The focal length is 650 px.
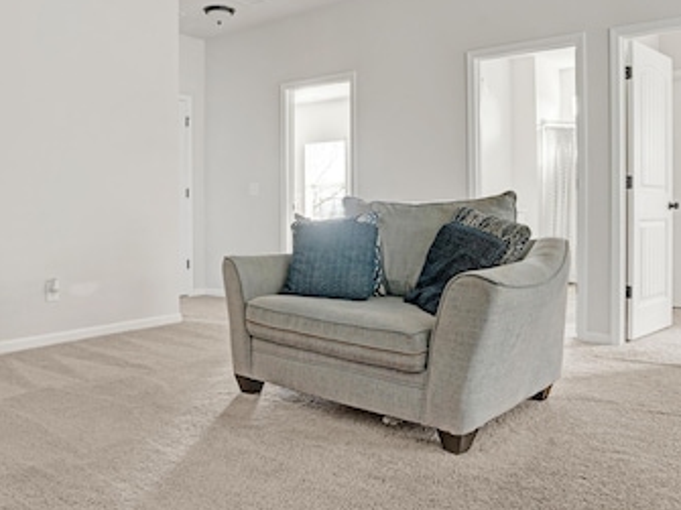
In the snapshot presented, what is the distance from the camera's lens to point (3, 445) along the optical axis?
8.25 feet

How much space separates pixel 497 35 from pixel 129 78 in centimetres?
270

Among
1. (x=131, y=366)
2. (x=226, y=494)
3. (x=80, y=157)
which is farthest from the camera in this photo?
(x=80, y=157)

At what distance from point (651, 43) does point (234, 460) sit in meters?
5.09

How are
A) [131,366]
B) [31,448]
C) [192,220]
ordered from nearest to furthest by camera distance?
[31,448]
[131,366]
[192,220]

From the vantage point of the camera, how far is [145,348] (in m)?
4.19

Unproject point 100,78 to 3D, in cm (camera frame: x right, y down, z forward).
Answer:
(-170, -126, 452)

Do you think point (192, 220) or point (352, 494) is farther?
point (192, 220)

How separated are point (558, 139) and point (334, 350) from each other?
591 cm

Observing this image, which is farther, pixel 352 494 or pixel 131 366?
pixel 131 366

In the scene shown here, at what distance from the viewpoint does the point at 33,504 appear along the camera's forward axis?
2.02 meters

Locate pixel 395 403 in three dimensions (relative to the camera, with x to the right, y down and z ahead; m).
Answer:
(0.21, 0.57, 2.57)

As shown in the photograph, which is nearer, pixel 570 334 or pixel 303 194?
pixel 570 334

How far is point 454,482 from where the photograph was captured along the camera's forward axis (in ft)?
7.15

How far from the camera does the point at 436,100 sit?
194 inches

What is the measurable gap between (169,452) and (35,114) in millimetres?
2749

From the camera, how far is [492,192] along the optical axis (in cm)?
696

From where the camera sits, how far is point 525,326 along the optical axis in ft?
8.50

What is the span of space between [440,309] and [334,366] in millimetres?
575

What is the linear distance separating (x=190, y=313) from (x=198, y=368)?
1.92m

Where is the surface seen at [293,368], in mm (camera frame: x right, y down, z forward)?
(-207, 495, 2902)

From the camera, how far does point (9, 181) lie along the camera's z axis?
4072 mm

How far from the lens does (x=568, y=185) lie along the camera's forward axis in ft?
25.6
